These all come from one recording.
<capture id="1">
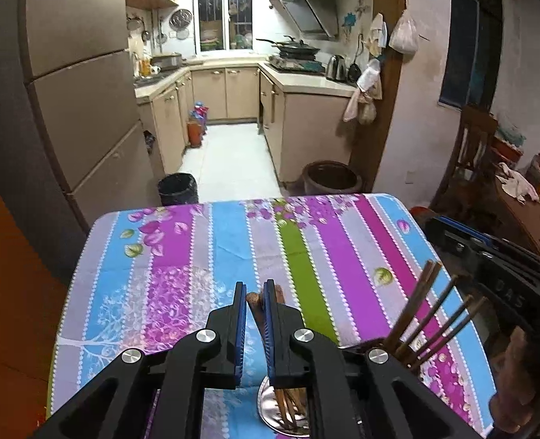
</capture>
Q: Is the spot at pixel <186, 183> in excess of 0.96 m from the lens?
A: Yes
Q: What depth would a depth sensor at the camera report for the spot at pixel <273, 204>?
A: 0.56 m
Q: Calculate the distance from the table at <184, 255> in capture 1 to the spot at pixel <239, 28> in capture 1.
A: 3.35 m
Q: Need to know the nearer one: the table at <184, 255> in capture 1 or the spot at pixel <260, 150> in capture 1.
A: The table at <184, 255> in capture 1
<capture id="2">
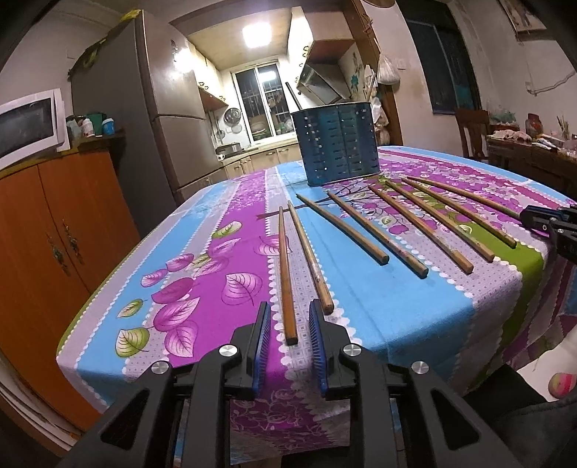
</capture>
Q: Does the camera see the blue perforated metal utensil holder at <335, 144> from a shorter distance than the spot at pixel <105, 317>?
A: No
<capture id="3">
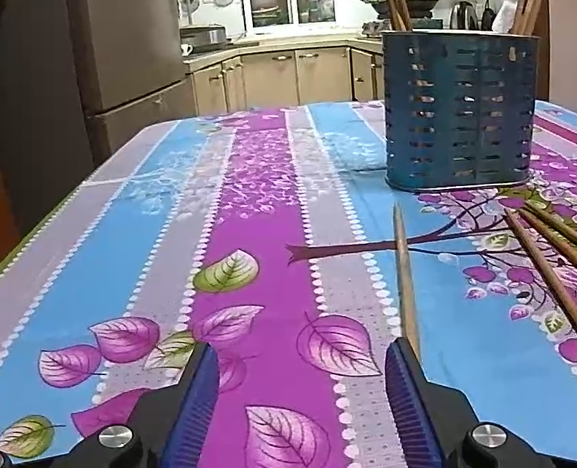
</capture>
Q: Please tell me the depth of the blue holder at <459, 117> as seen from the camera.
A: 0.36 m
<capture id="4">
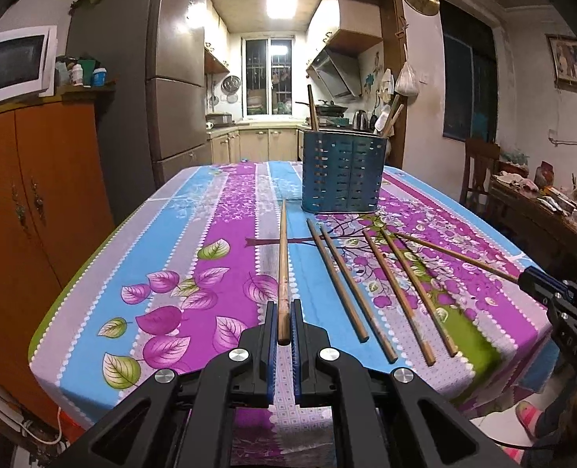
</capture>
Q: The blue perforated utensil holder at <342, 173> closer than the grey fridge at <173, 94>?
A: Yes
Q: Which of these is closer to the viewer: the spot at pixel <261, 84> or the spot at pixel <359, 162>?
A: The spot at pixel <359, 162>
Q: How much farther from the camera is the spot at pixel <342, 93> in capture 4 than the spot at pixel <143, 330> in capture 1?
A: 2.04 m
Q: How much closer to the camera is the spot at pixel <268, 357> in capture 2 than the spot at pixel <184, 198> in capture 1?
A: 1.30 m
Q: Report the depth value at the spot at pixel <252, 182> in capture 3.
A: 0.45 m
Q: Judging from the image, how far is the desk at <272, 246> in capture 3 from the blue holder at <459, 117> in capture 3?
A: 0.20 m
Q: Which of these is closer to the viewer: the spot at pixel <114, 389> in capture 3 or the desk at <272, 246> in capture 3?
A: The spot at pixel <114, 389> in capture 3
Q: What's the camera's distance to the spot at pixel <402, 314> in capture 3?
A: 0.24 m
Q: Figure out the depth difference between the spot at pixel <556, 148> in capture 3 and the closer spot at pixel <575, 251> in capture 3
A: 0.22 m
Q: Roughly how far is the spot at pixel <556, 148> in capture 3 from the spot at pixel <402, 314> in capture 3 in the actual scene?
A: 0.40 m
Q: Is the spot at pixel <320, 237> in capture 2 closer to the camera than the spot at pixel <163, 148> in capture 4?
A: Yes
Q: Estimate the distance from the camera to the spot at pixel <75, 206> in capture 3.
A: 0.45 m
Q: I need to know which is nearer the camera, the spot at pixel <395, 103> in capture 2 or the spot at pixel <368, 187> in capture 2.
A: The spot at pixel <368, 187> in capture 2
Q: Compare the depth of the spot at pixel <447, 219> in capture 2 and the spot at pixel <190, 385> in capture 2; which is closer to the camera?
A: The spot at pixel <190, 385> in capture 2
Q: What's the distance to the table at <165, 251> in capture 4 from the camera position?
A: 0.31 m
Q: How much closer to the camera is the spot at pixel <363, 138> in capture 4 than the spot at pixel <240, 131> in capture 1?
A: 2.36 m
